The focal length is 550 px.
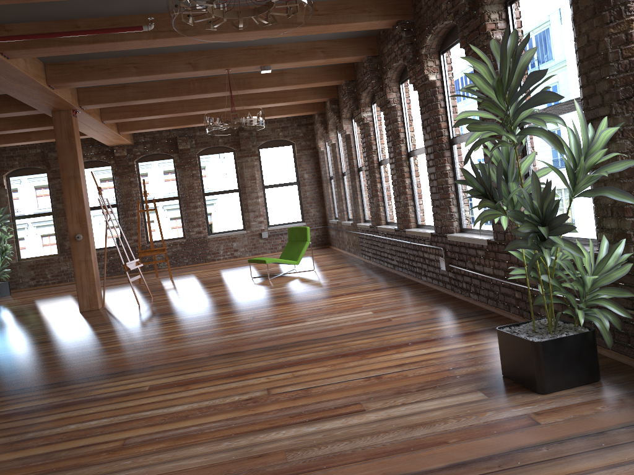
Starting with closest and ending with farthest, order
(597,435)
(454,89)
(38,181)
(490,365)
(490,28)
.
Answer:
(597,435) → (490,365) → (490,28) → (454,89) → (38,181)

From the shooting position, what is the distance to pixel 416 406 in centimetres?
320

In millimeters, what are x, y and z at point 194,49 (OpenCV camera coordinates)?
(-1591, -2113, 7101)

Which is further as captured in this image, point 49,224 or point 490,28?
point 49,224

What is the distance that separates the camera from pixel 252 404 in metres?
3.55

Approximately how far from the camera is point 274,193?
1383 centimetres

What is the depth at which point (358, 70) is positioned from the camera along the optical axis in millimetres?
8696

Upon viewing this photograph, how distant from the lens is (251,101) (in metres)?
10.2

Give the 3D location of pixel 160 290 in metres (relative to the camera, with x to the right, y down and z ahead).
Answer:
(-2.78, 1.39, 9.73)

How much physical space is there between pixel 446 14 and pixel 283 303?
152 inches

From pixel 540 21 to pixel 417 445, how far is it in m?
3.25

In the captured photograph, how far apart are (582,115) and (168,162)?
11633mm

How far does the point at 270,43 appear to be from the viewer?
287 inches

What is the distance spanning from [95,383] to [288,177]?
973 cm

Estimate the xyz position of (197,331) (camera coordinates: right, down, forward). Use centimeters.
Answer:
(-130, 130, 595)

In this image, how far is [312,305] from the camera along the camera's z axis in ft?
21.6

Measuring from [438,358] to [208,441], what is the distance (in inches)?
69.8

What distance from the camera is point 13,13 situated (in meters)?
5.24

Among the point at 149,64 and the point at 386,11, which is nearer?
the point at 386,11

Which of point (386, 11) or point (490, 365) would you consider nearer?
point (490, 365)

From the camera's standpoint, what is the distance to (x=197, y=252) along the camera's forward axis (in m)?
13.4

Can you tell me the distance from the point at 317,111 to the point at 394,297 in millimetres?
6374

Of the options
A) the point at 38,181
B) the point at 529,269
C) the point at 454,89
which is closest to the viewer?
the point at 529,269
